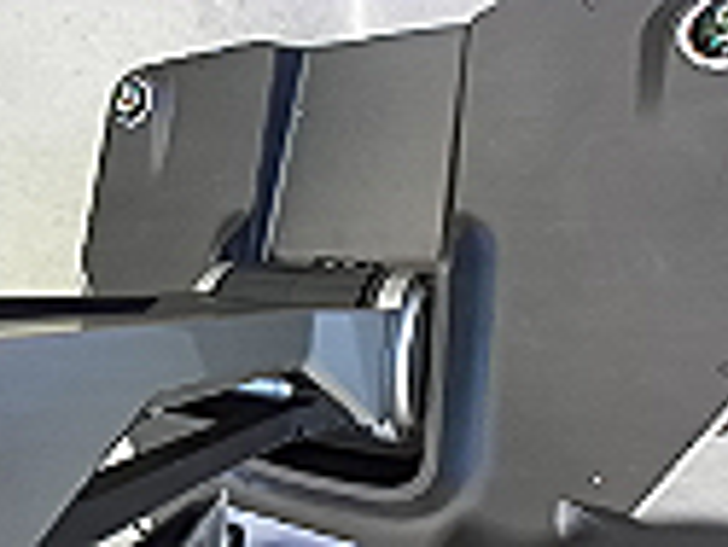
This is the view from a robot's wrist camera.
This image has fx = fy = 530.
The range from the camera to the point at x=428, y=189 is 0.48 meters.
The range from the camera to the point at x=643, y=346 is 0.37 meters.
The range from the camera to the point at x=433, y=462 is 0.37 meters.
